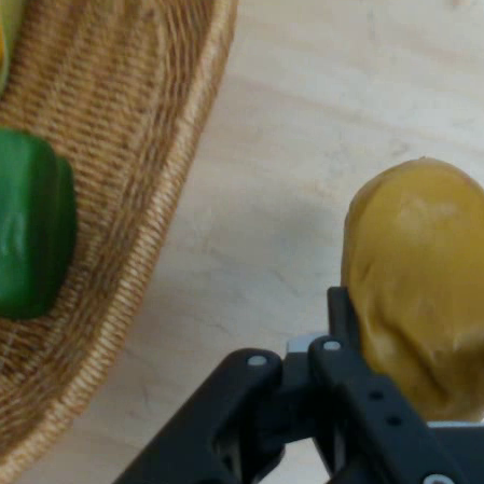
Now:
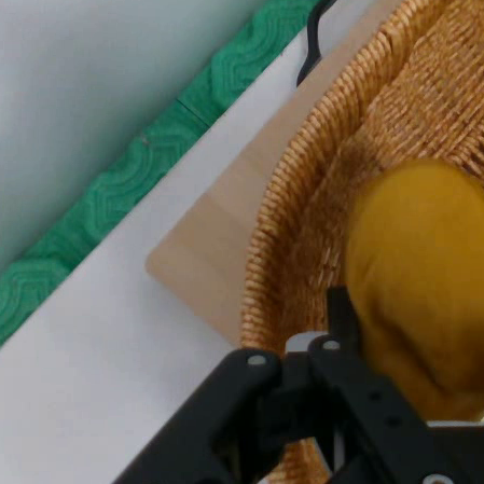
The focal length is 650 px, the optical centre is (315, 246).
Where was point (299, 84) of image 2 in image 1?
out of view
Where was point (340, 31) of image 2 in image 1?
out of view
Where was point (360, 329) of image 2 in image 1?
moved
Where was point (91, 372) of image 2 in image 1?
out of view
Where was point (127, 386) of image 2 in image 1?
out of view
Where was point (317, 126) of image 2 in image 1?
out of view
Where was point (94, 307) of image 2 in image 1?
out of view
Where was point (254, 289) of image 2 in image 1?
out of view
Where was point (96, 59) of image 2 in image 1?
out of view
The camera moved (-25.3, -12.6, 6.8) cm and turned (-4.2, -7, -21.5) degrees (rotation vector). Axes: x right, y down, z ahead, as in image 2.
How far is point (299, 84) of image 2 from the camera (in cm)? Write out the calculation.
Match in image 1: out of view, so can't triangulate
Depth by eye ≈ 32.1 cm
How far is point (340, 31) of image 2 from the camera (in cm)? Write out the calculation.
Match in image 1: out of view, so can't triangulate
Depth by eye ≈ 33.0 cm
